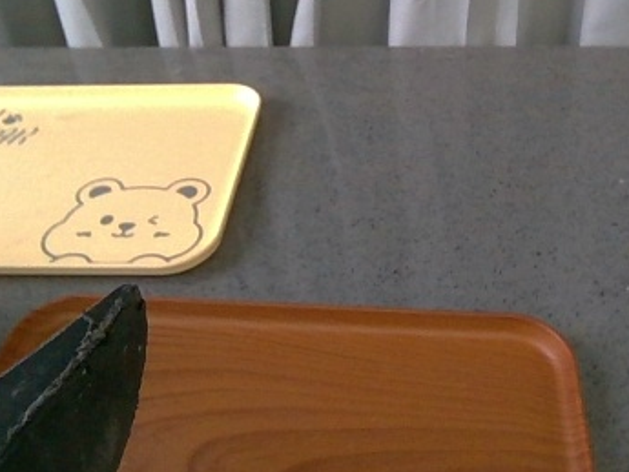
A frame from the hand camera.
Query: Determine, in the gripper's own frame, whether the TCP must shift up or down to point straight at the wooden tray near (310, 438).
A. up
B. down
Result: B. down
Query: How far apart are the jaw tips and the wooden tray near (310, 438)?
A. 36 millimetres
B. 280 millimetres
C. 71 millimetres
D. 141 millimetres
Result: B. 280 millimetres
